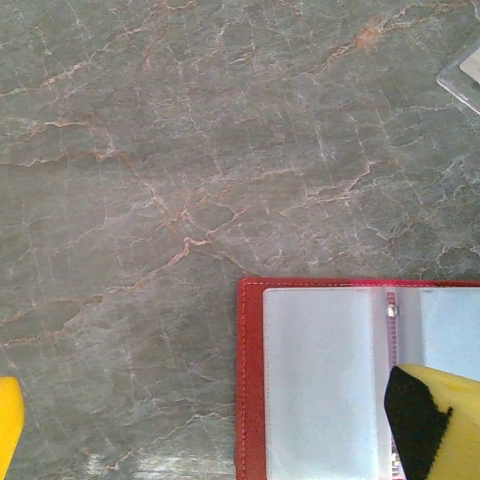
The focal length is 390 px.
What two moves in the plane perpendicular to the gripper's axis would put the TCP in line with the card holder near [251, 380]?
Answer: Right by 26 mm, down by 82 mm.
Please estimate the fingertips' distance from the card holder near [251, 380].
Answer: 119 mm.
